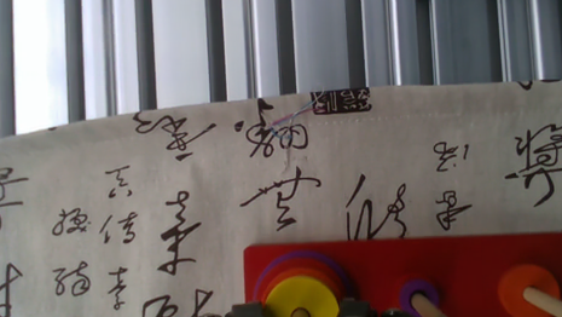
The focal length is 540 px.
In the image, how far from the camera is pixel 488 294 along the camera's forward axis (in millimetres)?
286

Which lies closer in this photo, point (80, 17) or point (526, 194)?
point (526, 194)

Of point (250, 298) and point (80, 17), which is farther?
point (80, 17)

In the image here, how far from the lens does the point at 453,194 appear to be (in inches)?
11.85

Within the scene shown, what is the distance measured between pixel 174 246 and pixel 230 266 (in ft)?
0.11

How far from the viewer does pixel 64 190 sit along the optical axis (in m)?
0.31

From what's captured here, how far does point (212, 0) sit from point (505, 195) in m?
0.20

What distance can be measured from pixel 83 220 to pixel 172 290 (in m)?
0.06

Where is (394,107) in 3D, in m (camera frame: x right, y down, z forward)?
(0.063, -0.028, 0.298)

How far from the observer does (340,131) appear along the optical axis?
0.30 m

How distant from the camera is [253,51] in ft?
1.03

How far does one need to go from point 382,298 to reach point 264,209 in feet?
0.26

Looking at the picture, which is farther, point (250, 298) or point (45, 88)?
point (45, 88)

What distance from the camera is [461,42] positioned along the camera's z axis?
30.6 centimetres

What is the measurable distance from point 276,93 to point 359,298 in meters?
0.12

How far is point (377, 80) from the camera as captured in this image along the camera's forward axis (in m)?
0.31

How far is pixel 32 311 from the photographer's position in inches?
12.25

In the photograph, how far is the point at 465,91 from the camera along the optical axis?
292 millimetres

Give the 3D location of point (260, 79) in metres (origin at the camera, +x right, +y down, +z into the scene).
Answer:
(-0.012, -0.045, 0.313)

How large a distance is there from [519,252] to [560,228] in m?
0.03

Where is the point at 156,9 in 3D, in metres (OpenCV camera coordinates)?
(-0.071, -0.086, 0.318)
